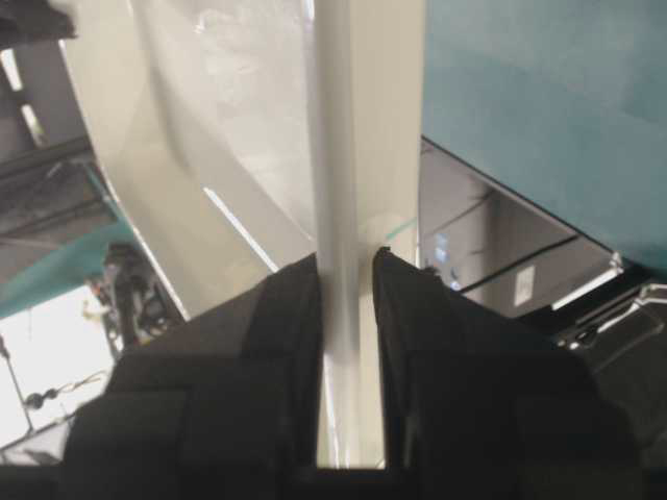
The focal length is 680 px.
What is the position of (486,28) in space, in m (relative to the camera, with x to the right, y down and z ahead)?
(0.160, -0.236, 0.690)

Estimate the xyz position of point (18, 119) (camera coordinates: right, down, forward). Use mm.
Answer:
(-913, -412, 1985)

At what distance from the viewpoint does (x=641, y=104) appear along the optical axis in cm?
56.0

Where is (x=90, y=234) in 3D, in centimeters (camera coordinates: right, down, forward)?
(-124.6, -12.9, 352.8)

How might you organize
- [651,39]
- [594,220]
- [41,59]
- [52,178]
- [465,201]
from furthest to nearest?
[52,178], [41,59], [465,201], [594,220], [651,39]

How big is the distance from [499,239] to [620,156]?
0.595 m

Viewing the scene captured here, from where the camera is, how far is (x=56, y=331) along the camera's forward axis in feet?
11.928

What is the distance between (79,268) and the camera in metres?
3.537

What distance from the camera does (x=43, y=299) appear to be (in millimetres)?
3487

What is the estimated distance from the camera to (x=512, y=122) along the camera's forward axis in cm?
71.5

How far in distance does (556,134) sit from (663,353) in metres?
0.280

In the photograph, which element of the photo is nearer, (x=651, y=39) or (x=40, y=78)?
(x=651, y=39)

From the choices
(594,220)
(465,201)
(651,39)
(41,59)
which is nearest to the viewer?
(651,39)

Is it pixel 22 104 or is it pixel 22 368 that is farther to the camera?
pixel 22 368

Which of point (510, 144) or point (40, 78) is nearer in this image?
point (510, 144)

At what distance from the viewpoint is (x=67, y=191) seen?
348.8 centimetres

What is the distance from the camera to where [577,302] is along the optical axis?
0.606 meters

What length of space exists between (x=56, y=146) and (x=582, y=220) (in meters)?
1.790

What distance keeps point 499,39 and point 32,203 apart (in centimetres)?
320.9

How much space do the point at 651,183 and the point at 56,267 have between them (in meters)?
3.350

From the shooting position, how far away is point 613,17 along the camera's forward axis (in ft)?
1.811

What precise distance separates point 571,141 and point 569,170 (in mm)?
32

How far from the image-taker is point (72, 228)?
11.481ft
